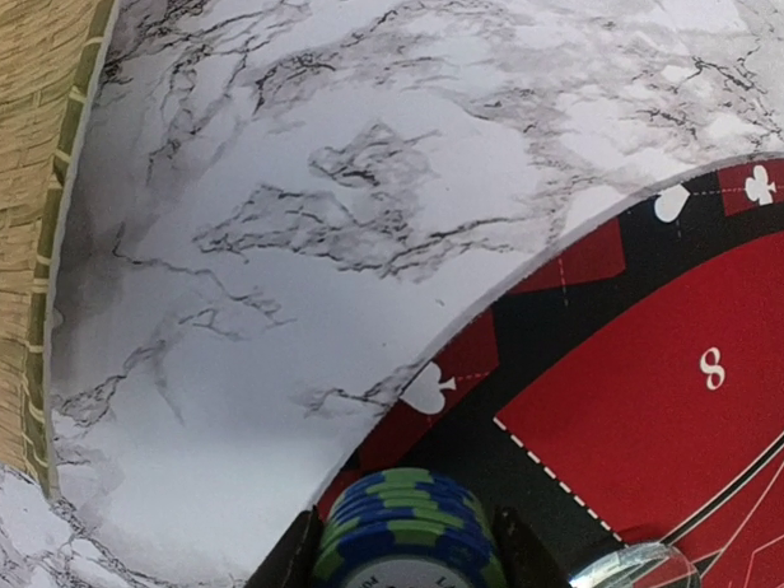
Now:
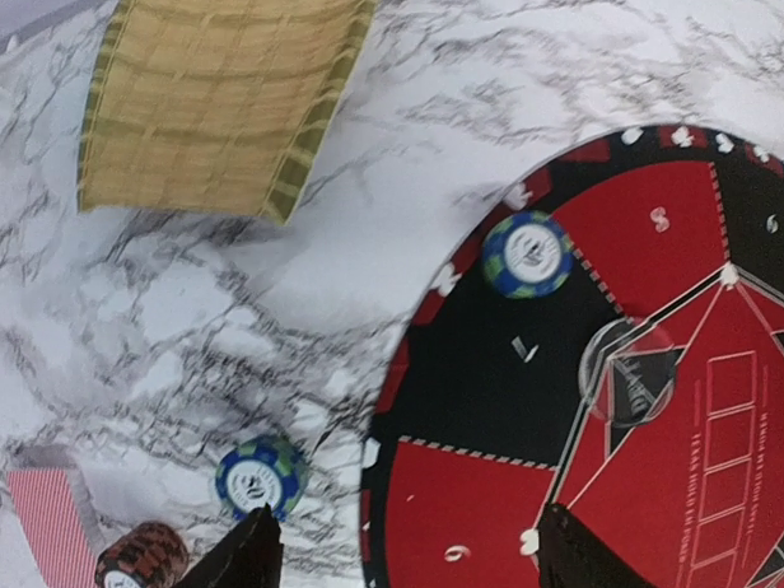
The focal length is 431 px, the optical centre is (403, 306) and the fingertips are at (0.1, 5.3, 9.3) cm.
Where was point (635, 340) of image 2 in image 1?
[638, 579]
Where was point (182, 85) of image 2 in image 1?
out of view
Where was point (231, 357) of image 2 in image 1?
[93, 586]
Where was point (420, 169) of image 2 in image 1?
[245, 351]
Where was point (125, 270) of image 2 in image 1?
out of view
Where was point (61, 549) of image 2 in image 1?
out of view
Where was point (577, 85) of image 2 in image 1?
[556, 106]
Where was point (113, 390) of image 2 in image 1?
[11, 586]
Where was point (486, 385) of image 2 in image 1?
out of view
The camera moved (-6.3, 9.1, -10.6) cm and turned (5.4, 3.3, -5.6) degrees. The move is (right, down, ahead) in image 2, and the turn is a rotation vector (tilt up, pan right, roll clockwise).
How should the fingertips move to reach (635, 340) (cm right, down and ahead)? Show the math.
Match in image 1: (638, 579)
Lens distortion: too large to triangulate
Depth by eye ~ 21.2 cm
Right of the camera ~ 12.7 cm
Down from the camera ~ 1.9 cm
Offset = (right, down, depth) - fingertips = (12.7, 1.9, 21.2) - (0.1, 5.3, 9.3) = (12.6, -3.4, 11.9) cm
Would the fingertips close on that exact spot? no
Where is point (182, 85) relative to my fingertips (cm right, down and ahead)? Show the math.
Match in image 1: out of view, so can't triangulate
Depth by eye ~ 20.4 cm
Right of the camera ~ -12.8 cm
Down from the camera ~ -12.8 cm
Offset = (right, down, depth) - fingertips = (-12.8, -12.8, 20.4) - (0.1, 5.3, 9.3) = (-12.9, -18.1, 11.1) cm
Would the fingertips close on that exact spot? no
